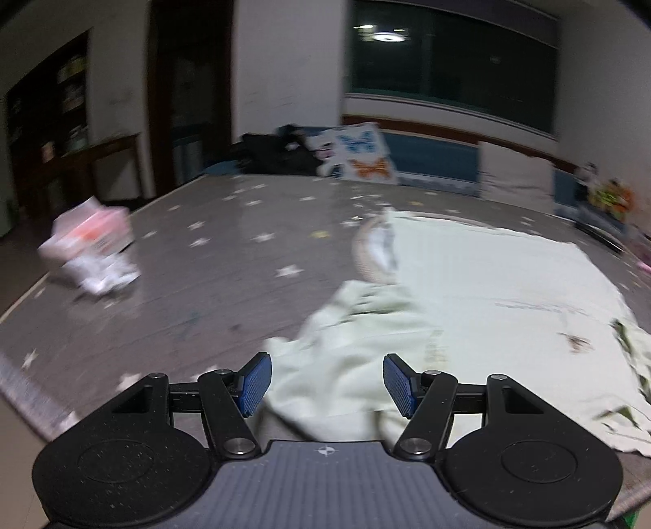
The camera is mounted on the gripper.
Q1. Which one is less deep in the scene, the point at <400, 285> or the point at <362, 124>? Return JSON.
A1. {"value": "point at <400, 285>"}

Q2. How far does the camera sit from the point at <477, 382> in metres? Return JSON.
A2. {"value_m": 0.19}

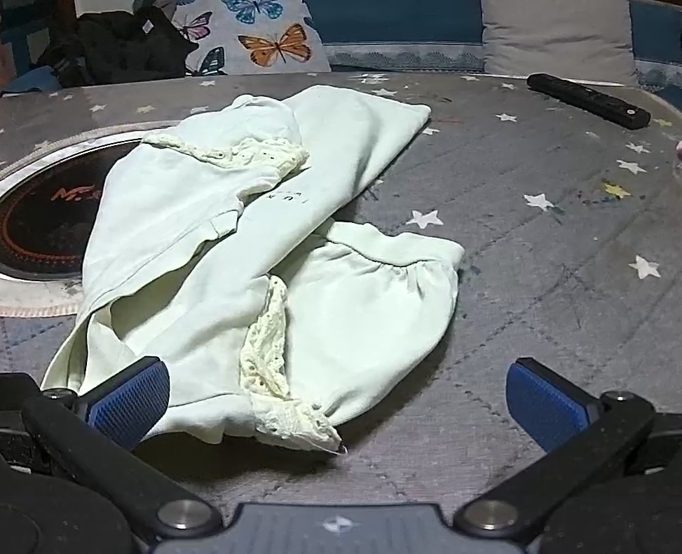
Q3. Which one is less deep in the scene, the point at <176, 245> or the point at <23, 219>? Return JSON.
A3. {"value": "point at <176, 245>"}

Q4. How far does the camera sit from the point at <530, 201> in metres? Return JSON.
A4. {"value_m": 0.34}

